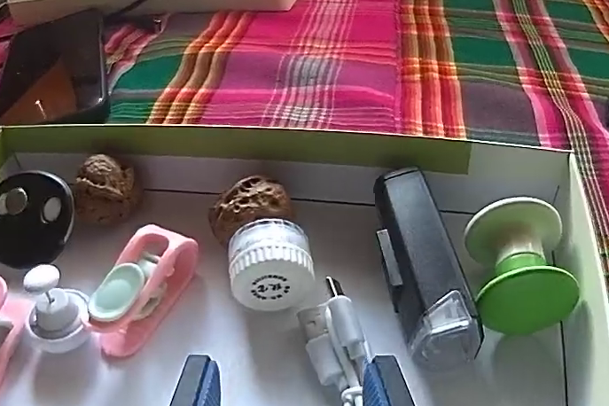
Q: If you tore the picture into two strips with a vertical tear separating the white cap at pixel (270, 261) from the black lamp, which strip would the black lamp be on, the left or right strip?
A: right
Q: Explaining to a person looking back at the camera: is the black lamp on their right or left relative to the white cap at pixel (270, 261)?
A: left
